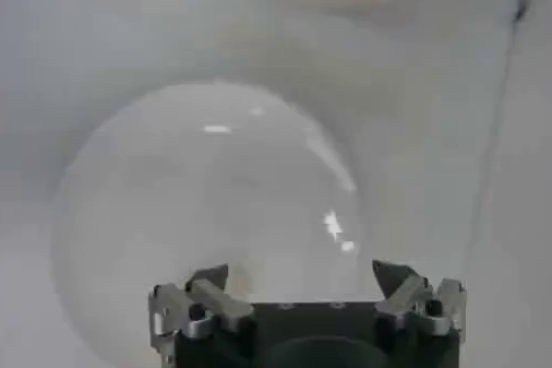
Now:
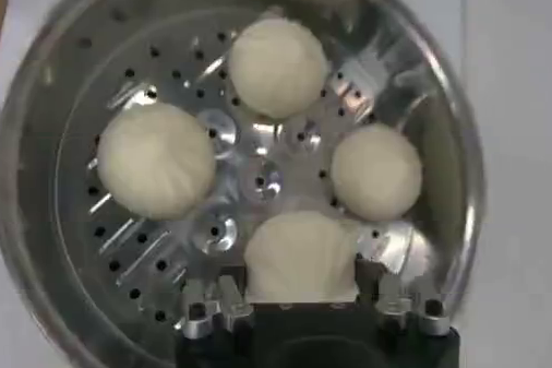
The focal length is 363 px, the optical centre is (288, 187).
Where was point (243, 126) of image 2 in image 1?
out of view
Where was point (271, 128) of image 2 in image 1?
out of view
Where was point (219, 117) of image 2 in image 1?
out of view
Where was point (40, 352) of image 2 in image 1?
out of view
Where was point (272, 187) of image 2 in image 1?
out of view
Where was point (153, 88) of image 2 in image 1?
out of view
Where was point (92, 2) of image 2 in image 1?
out of view
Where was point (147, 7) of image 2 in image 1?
out of view
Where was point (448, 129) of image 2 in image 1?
out of view
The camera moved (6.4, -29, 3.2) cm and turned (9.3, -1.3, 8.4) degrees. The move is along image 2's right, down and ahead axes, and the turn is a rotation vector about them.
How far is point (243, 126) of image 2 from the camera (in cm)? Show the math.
In image 1: out of view, so can't triangulate
Depth by eye ≈ 28.3 cm
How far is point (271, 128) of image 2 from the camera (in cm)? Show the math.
In image 1: out of view, so can't triangulate
Depth by eye ≈ 29.0 cm
